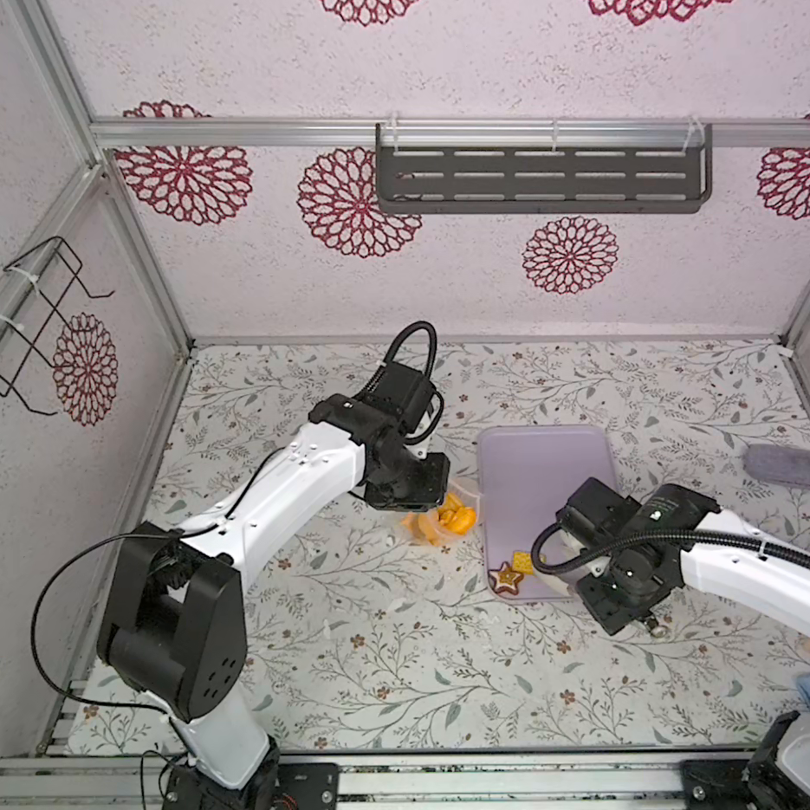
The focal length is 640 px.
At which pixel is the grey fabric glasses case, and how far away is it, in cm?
(788, 465), 102.0 cm
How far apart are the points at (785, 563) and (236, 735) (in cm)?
50.7
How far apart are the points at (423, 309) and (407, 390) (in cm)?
56.7
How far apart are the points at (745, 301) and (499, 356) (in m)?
0.481
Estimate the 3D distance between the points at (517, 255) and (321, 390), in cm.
42.6
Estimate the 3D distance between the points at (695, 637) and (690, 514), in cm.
40.2
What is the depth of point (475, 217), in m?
1.089
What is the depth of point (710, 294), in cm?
122.1
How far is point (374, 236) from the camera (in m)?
1.109
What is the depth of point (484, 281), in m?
1.187
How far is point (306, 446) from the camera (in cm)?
58.2
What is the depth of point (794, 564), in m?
0.503
